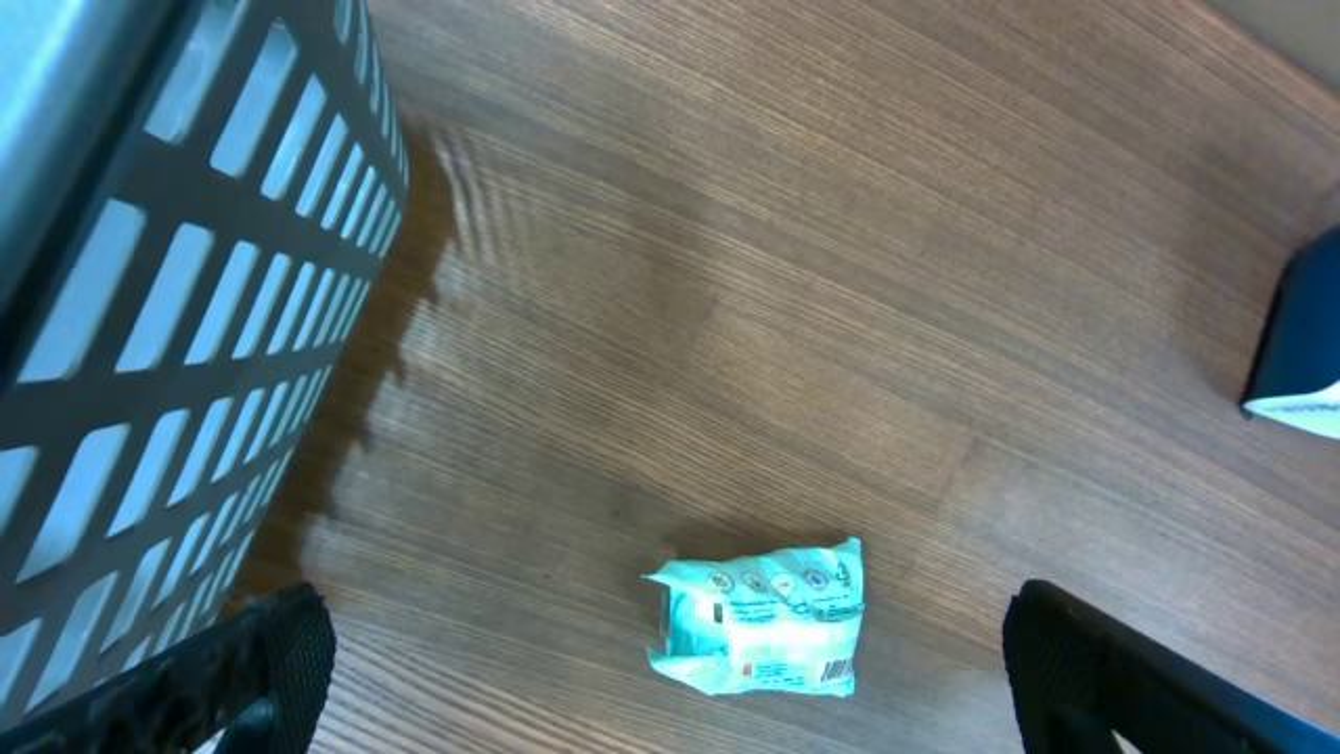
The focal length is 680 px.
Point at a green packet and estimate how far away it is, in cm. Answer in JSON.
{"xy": [761, 621], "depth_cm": 31.5}
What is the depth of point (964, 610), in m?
0.374
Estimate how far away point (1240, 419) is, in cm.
39.8
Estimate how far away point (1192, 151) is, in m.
0.385
